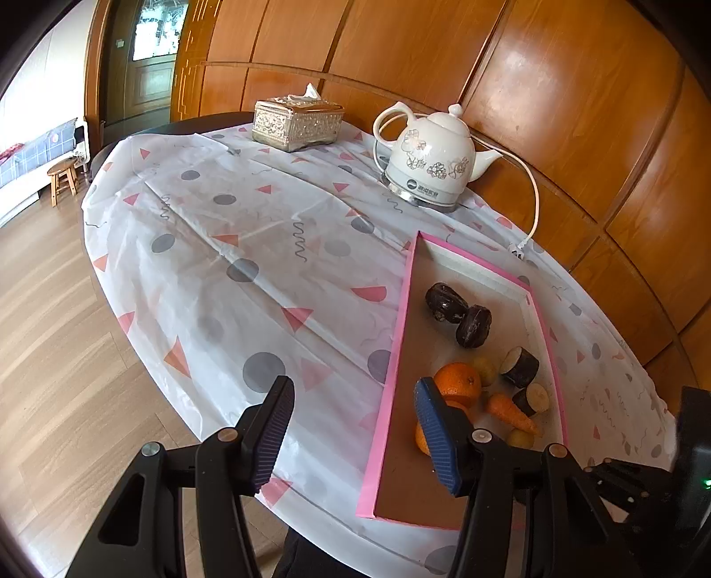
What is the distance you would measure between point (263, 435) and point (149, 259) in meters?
0.237

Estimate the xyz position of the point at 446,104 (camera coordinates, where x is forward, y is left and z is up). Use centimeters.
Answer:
(43.7, -20.0, 43.9)

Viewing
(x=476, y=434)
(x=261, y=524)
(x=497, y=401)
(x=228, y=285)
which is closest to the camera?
(x=476, y=434)

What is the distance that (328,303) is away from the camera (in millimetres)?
238

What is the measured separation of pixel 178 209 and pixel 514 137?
0.592 m

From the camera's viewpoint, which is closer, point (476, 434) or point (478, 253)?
point (476, 434)

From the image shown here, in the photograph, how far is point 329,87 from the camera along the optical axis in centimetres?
55.2

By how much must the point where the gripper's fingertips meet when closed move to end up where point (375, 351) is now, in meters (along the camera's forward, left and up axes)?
(0.089, -0.018, 0.001)

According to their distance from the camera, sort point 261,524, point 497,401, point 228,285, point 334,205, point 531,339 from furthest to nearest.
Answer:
point 261,524
point 334,205
point 531,339
point 228,285
point 497,401

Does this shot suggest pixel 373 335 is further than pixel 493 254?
No

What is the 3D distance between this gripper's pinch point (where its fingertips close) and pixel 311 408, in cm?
6.2

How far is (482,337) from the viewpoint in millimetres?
233

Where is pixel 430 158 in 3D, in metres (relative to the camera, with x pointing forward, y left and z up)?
(0.379, -0.125, 0.243)

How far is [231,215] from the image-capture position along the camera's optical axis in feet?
0.928

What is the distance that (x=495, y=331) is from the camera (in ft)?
0.921

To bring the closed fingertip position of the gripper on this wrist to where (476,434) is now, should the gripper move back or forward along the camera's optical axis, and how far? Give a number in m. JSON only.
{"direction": "back", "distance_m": 0.056}

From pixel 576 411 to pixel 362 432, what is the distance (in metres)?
0.300

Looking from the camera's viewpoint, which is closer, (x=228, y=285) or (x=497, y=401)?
(x=497, y=401)

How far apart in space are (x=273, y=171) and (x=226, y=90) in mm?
829

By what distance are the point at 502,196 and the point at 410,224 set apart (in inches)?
11.36

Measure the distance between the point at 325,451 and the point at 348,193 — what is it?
0.356 metres

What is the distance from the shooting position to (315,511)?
146 mm

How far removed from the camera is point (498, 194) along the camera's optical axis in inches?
18.99

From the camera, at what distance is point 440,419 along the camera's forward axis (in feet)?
0.280

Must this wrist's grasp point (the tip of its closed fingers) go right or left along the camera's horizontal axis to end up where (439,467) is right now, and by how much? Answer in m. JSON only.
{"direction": "right", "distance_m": 0.028}

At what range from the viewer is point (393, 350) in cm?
21.2

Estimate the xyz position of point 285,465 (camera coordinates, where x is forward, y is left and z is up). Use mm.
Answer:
(157, 46, -105)
